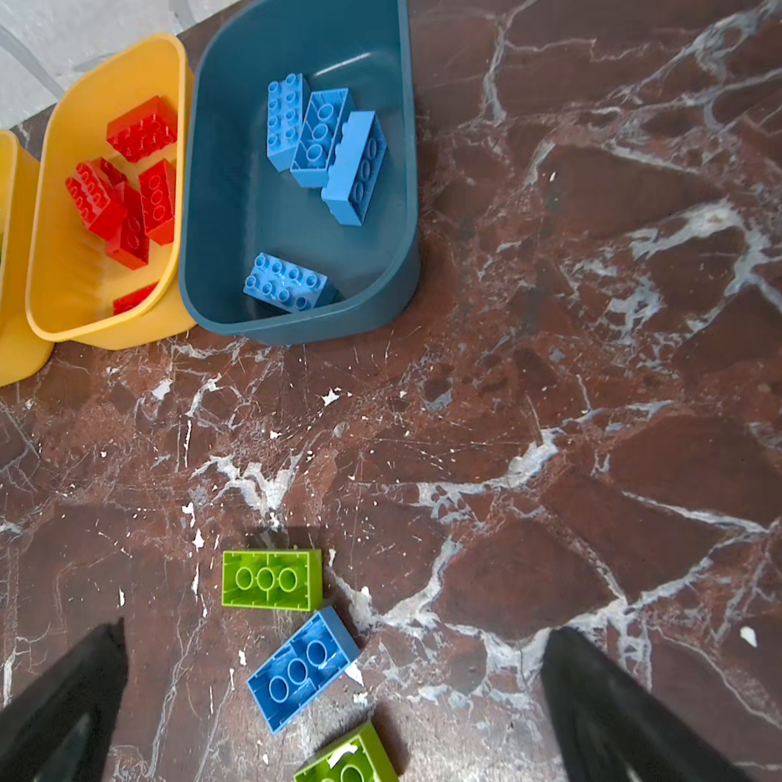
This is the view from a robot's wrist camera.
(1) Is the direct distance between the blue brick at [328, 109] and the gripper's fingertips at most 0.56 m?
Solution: yep
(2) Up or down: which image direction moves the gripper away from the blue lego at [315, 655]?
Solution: up
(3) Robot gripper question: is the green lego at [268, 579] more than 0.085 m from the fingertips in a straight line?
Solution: yep
